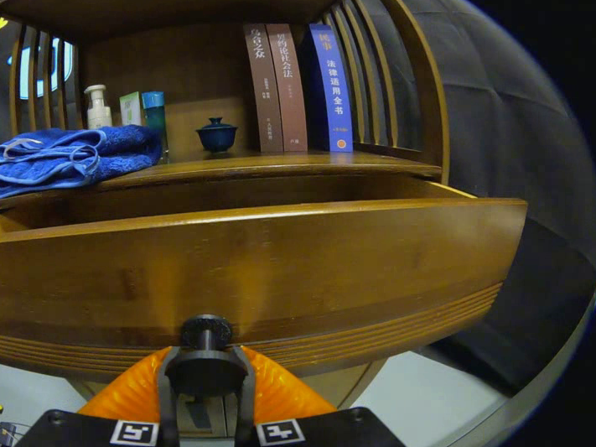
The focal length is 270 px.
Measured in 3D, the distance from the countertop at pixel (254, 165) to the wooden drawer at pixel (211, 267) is 14.5 centimeters.
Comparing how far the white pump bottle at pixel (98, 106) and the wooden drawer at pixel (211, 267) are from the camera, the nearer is the wooden drawer.
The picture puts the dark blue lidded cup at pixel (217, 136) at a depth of 41.5 centimeters.
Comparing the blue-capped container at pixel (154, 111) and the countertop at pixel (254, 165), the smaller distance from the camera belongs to the countertop.
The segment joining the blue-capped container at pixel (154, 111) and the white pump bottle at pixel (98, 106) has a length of 10.8 centimeters.
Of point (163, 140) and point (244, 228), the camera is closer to point (244, 228).
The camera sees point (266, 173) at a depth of 23.4 centimeters.
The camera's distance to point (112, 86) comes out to 41.4 centimeters.
